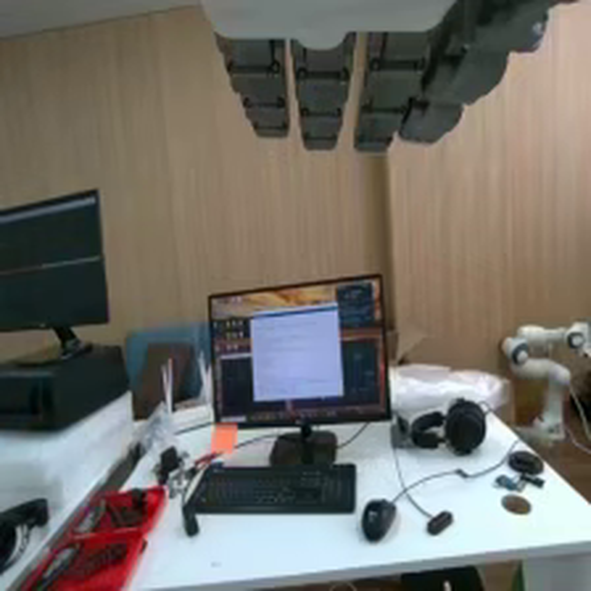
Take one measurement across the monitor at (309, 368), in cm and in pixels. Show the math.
Actual size ≈ 51.6 cm
Edge pixels: (215, 374), (386, 364)
Size in pixels = √((386 − 215)² + (374 − 364)²) = 171 px
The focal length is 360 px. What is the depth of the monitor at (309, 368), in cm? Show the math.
Distance = focal length × actual size ÷ size in pixels = 360 × 51.6 ÷ 171 = 108.6 cm
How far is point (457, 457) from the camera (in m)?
0.983
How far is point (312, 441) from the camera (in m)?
1.122
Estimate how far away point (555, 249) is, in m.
2.498
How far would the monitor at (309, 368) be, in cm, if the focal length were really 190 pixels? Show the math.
Distance = focal length × actual size ÷ size in pixels = 190 × 51.6 ÷ 171 = 57.3 cm
